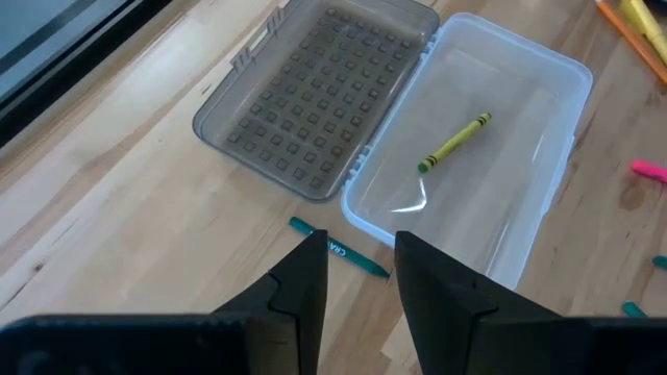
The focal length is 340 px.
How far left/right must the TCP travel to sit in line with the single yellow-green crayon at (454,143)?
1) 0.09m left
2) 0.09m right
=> 2
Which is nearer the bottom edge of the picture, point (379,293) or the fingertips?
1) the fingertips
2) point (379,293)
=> 2
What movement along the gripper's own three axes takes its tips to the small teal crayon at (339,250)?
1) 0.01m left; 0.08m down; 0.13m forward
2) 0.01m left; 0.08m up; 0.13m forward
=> 1
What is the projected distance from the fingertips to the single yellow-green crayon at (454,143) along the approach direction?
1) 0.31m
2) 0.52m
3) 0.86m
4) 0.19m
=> 4
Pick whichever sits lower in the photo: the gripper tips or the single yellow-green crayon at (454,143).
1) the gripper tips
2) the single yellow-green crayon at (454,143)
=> 1
